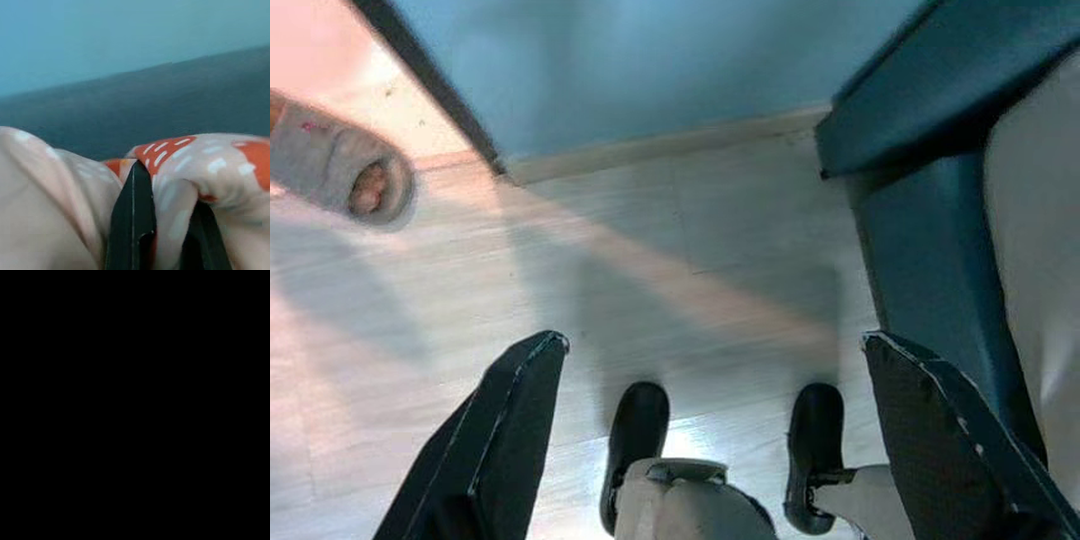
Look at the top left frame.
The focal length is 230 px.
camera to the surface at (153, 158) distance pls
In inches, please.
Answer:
About 3.3 inches.
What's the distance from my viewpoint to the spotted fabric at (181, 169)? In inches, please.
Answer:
About 2.8 inches.
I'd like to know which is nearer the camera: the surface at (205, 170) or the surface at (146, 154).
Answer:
The surface at (205, 170).
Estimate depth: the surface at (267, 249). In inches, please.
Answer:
About 3.0 inches.
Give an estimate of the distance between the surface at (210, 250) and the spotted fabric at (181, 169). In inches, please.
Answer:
About 0.9 inches.
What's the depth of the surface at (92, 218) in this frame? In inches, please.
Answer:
About 3.1 inches.
